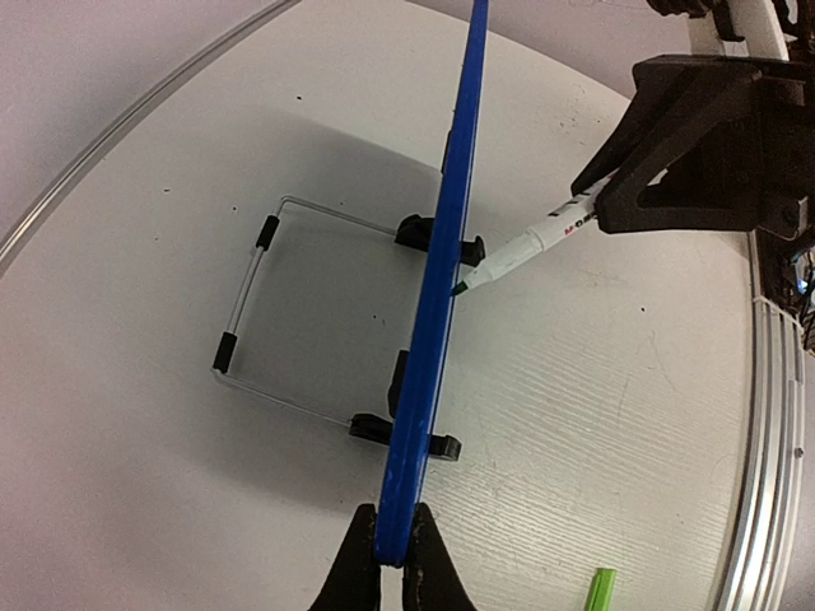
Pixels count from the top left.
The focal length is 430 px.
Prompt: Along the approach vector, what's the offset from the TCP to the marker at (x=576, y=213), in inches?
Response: 3.1 inches

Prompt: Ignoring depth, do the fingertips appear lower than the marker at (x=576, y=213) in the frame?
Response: yes

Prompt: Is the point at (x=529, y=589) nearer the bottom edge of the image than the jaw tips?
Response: yes

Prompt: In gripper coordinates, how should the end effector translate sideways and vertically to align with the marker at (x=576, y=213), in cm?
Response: 6.2 centimetres to the right, then 5.3 centimetres up

